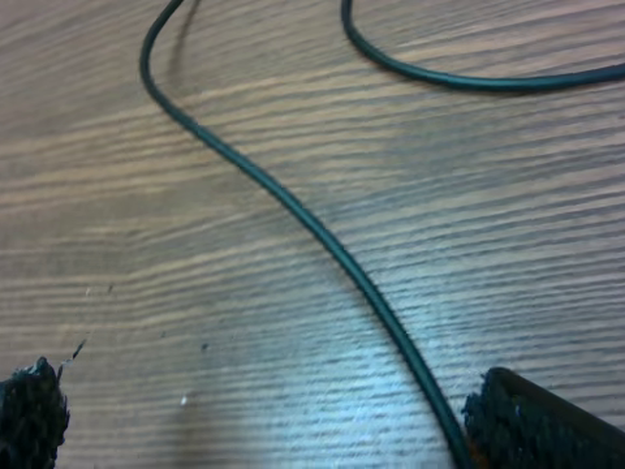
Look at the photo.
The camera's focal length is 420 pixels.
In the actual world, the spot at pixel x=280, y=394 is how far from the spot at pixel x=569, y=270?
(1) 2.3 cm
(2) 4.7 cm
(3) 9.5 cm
(3)
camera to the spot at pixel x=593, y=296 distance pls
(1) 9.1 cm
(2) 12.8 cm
(2)
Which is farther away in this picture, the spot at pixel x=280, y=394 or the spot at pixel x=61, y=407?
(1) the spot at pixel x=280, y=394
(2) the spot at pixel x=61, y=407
(1)
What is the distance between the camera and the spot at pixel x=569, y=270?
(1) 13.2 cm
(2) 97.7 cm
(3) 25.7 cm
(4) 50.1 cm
(1)
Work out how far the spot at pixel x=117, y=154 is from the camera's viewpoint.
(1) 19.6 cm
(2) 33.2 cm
(1)
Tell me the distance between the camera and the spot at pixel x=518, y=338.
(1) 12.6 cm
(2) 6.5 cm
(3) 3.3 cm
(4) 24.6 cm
(1)
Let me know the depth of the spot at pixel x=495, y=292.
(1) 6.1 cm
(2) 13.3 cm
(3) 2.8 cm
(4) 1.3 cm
(2)
